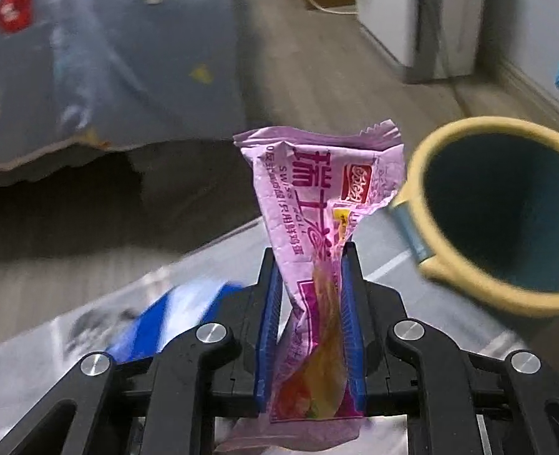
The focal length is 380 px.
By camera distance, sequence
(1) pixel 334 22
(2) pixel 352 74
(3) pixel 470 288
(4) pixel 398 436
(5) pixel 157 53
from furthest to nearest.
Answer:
(1) pixel 334 22, (2) pixel 352 74, (5) pixel 157 53, (3) pixel 470 288, (4) pixel 398 436

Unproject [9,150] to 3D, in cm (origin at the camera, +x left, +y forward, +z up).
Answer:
(48.7, 55.3, 11.2)

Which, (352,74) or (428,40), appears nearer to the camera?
(428,40)

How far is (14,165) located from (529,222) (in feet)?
2.819

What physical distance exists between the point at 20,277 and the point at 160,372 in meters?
0.795

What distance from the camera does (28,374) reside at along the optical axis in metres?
0.306

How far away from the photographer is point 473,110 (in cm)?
83.1

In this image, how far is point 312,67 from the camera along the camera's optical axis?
1030 millimetres

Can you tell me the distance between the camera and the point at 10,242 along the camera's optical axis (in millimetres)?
728

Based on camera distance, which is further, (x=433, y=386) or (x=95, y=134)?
(x=95, y=134)

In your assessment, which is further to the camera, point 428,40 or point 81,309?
point 428,40

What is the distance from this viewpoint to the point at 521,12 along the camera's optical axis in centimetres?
70.2

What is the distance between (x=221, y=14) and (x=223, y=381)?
1.730ft

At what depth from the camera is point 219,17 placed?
18.98 inches

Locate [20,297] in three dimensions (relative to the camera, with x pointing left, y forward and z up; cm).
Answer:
(51.8, 63.9, -16.1)

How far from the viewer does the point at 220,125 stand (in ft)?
1.958

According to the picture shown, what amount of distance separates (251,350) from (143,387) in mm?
25

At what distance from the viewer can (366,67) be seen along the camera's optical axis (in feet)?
3.302

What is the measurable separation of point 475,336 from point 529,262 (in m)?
0.299

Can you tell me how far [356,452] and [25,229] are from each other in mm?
838

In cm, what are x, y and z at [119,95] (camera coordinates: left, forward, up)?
(23.8, 50.5, 18.2)

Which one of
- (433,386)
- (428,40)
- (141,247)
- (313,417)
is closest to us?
(433,386)

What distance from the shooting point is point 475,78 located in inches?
36.22
